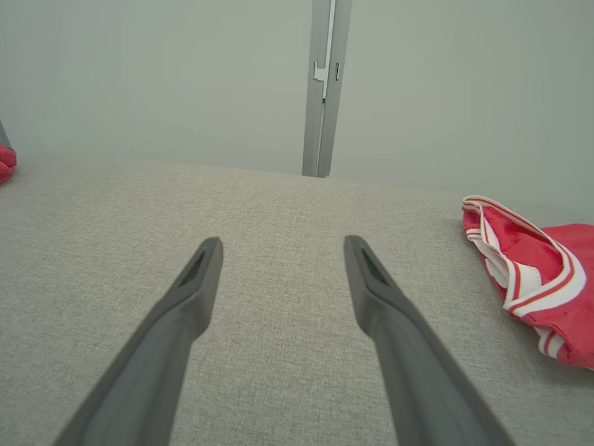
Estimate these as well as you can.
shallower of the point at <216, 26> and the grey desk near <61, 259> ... grey desk near <61, 259>
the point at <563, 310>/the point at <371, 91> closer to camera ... point at <563, 310>
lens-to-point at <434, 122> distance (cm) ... 64.1
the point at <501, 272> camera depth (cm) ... 28.5
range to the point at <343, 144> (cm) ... 69.4
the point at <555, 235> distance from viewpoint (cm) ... 32.0
